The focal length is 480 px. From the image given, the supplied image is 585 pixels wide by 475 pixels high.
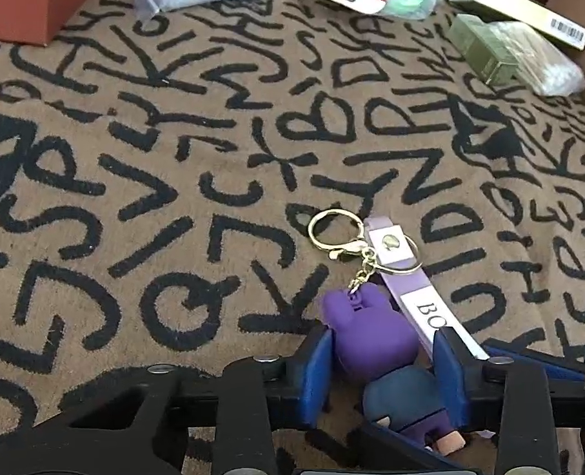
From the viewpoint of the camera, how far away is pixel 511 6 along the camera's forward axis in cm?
34.2

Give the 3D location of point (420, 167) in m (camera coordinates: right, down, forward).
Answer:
(0.065, -0.036, 0.239)

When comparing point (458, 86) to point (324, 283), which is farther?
point (458, 86)

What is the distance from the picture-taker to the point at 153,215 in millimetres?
180

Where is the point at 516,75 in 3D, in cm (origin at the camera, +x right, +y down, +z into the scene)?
(17.2, -12.9, 33.4)

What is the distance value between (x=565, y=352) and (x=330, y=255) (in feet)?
0.377

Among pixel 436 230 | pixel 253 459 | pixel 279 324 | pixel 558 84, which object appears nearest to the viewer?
pixel 253 459

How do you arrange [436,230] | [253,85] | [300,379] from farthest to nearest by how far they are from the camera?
[253,85] > [436,230] > [300,379]

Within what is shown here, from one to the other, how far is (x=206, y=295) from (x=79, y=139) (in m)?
0.090

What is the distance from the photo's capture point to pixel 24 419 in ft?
0.399

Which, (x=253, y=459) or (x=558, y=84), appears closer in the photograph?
(x=253, y=459)

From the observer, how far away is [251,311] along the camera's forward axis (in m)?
0.167

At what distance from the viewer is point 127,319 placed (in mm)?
152

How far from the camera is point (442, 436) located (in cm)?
13.3

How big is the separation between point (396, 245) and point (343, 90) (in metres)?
0.116

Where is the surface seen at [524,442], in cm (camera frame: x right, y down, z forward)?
(3.6, 3.3, 6.5)

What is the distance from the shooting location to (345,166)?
0.738 feet

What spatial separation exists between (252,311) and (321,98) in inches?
5.15

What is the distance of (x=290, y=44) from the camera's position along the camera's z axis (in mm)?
270

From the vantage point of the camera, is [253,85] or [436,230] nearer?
[436,230]

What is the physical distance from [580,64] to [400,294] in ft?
1.161

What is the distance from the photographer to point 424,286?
0.163 metres

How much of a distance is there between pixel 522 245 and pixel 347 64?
0.487ft
